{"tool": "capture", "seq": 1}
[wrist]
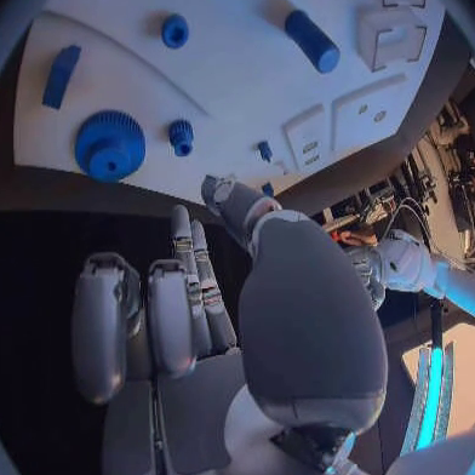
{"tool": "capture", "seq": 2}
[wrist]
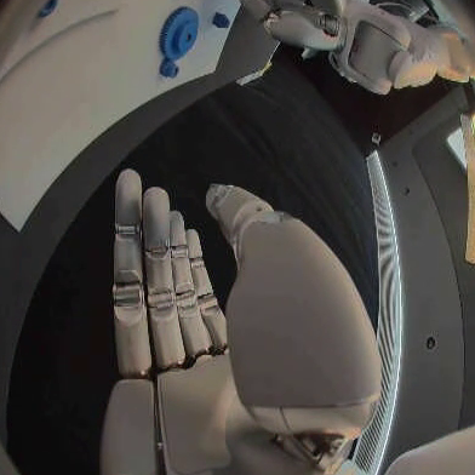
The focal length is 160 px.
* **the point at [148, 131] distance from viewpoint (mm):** 240
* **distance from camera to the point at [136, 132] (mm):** 211
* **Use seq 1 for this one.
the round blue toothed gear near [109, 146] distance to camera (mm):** 91
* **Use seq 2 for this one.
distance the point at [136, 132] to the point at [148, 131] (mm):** 33
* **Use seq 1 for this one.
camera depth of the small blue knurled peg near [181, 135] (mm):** 120
